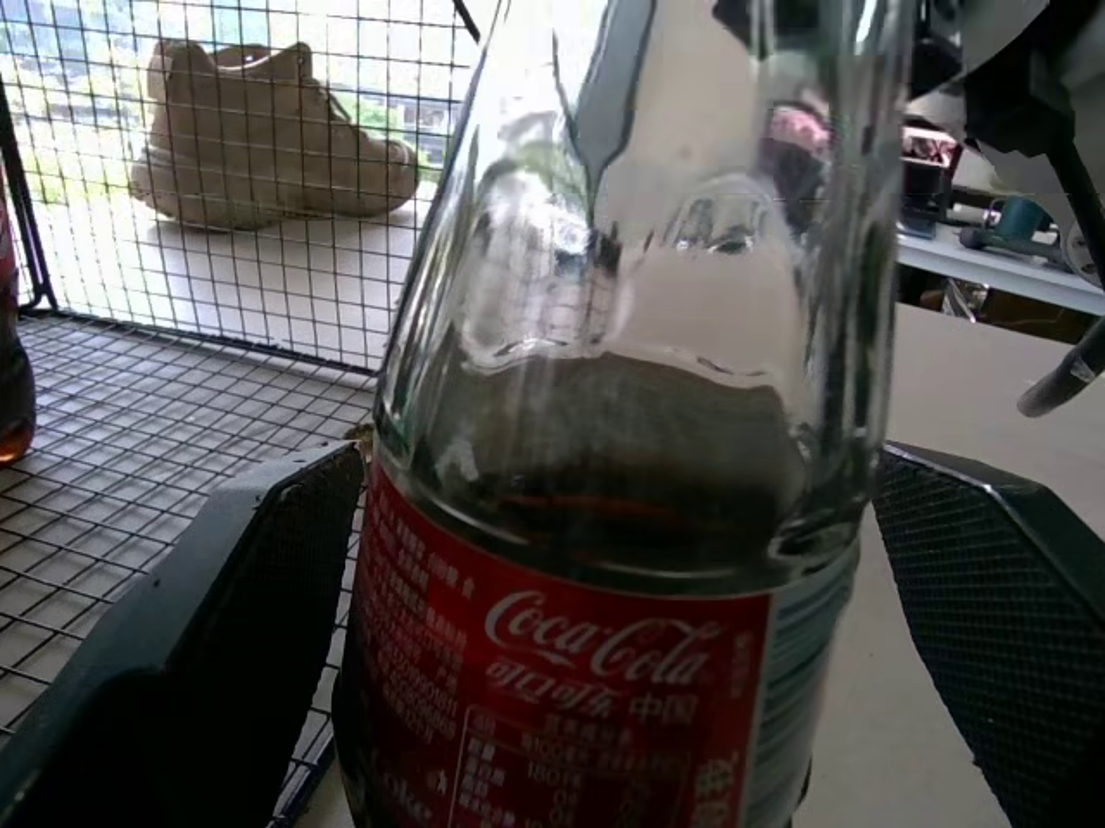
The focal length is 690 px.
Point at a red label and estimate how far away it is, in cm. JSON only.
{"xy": [527, 699], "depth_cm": 5.6}
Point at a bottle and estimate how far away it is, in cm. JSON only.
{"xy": [605, 647], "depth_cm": 5.6}
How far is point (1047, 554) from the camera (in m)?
0.064
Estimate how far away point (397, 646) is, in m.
0.063
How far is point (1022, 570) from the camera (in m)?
0.066
